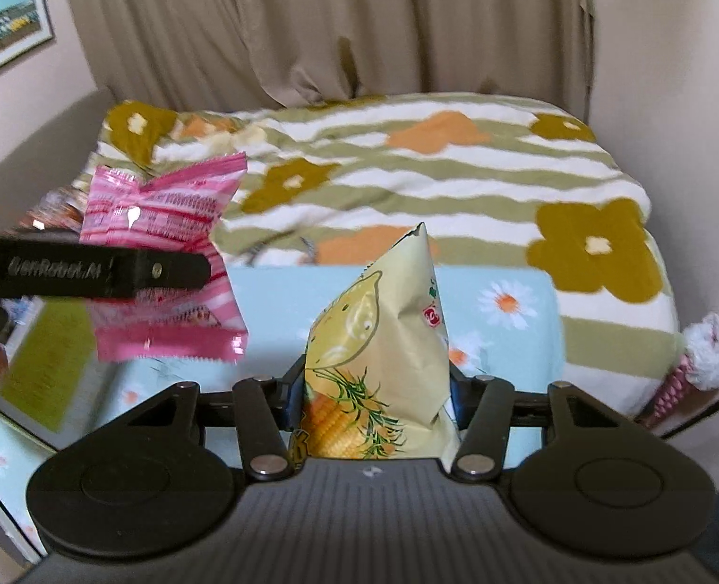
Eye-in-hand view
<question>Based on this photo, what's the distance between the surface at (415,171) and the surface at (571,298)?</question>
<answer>Approximately 44.0 cm.</answer>
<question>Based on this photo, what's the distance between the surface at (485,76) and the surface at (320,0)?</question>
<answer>Approximately 64.8 cm.</answer>
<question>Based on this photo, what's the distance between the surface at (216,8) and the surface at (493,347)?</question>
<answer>Approximately 146.9 cm.</answer>
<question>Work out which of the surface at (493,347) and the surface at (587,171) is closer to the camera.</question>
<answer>The surface at (493,347) is closer to the camera.</answer>
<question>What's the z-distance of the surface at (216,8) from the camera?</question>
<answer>93.6 cm or so.</answer>
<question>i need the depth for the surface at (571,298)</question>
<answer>About 47.0 cm from the camera.</answer>
